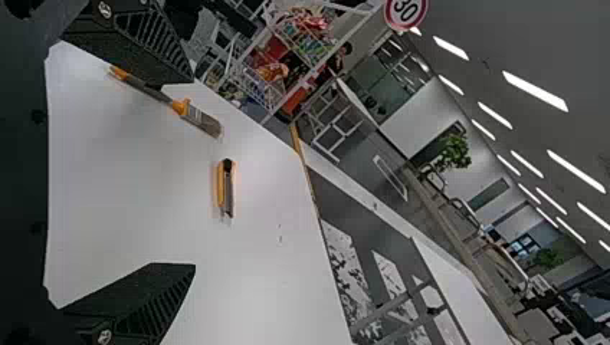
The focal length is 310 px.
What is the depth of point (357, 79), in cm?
686.1
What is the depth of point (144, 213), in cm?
39.9
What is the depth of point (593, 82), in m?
3.33
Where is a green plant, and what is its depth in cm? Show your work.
Pixel: (453, 158)
Edges: (447, 136), (453, 167)
Span in the image = sqrt((453 - 447)**2 + (167 - 136)**2) = 32 px
Actual span ~ 72.6 cm
Depth = focal length * actual span / span in the image = 310 * 72.6 / 32 = 703.3 cm
